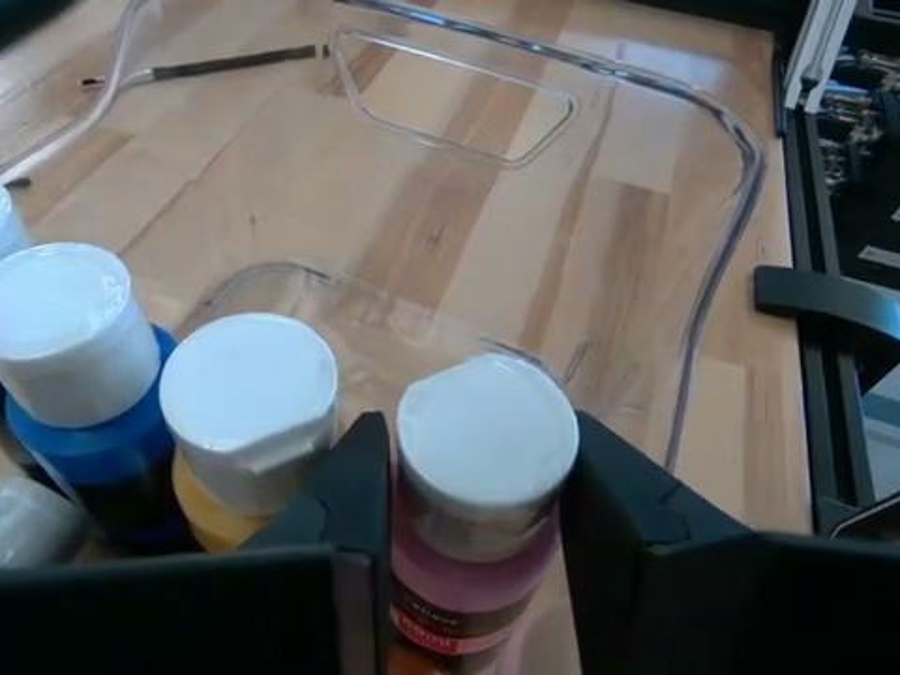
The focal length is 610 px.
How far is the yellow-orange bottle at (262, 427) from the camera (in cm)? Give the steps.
Actual size: about 2.5 cm
Opposite edges: (177, 441), (336, 416)
Apparent size = sqrt((336 - 177)^2 + (441 - 416)^2) = 161 px
Depth = focal length * actual size / apparent size = 610 * 2.5 / 161 = 9.5 cm
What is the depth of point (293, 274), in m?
0.254
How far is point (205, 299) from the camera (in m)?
0.242
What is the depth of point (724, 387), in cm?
23.3
